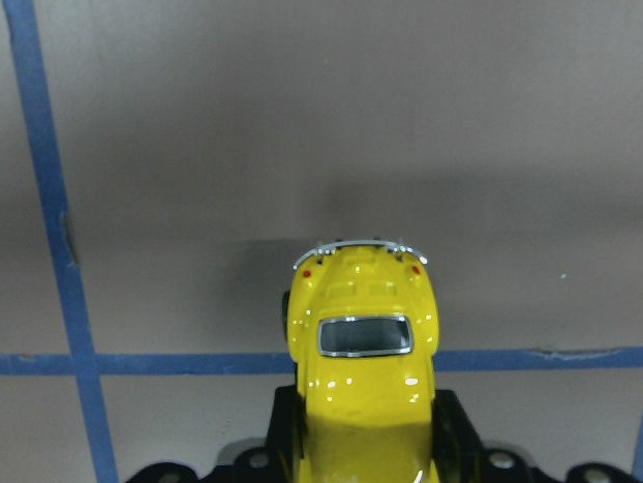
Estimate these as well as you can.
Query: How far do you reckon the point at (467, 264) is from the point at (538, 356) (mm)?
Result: 53 mm
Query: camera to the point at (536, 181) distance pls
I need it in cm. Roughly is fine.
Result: 18 cm
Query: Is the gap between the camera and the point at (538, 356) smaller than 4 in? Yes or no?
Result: no
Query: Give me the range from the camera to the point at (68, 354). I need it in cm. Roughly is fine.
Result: 20 cm
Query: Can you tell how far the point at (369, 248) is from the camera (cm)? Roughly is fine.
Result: 15 cm
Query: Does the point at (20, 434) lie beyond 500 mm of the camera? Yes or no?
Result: no
